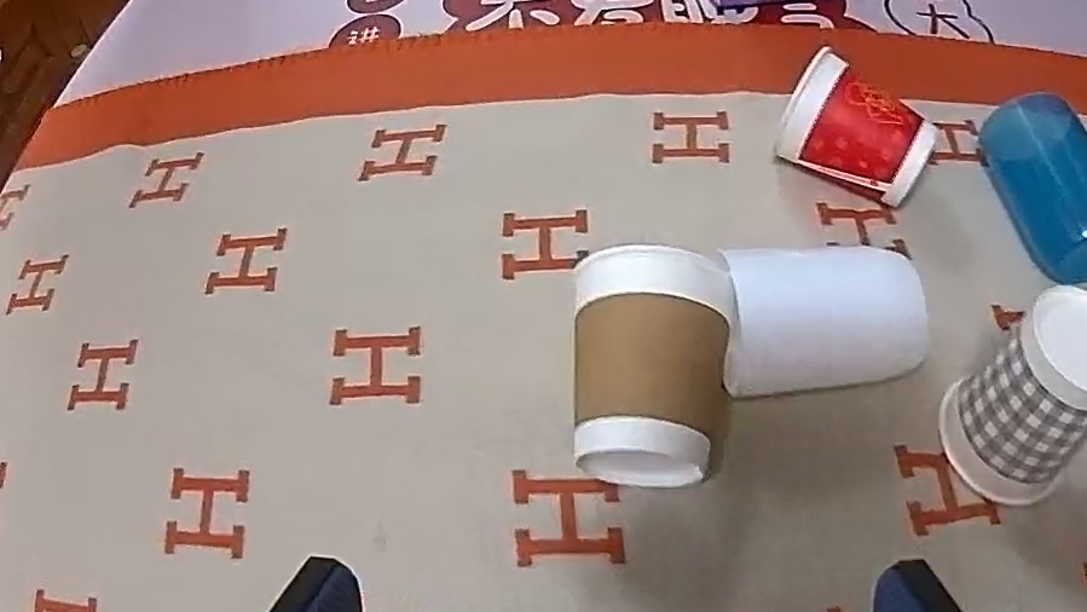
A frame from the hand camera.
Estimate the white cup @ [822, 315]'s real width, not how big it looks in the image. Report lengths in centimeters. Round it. 6 cm
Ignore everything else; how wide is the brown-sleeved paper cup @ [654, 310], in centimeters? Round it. 6 cm
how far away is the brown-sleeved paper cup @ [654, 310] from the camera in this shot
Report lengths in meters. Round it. 0.30 m
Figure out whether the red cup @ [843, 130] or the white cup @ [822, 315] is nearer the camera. the white cup
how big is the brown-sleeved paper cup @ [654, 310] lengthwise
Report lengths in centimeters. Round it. 10 cm
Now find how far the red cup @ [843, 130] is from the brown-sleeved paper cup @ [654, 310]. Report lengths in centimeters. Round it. 17 cm
